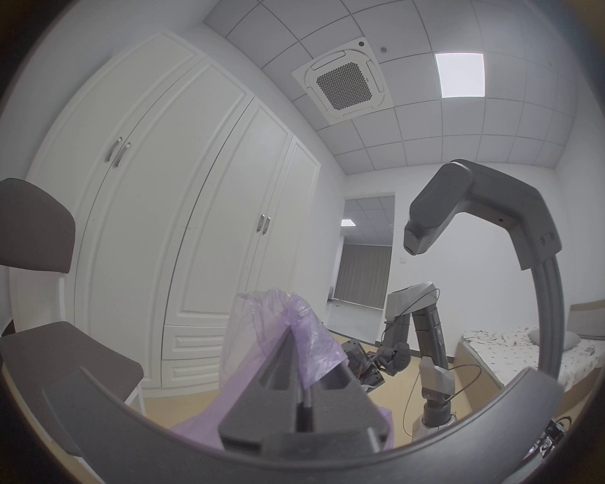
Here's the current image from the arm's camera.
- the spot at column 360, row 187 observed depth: 2.891 metres
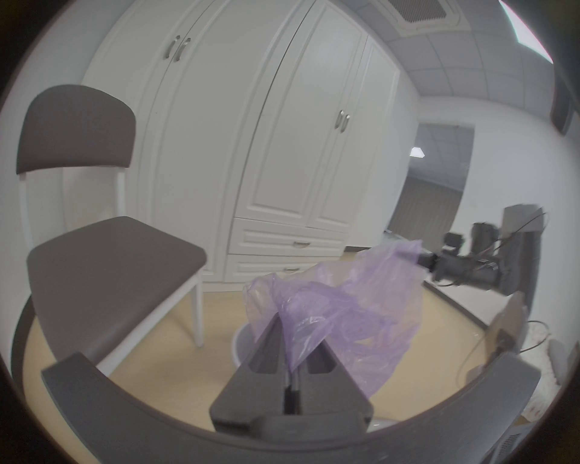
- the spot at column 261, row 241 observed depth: 0.770 metres
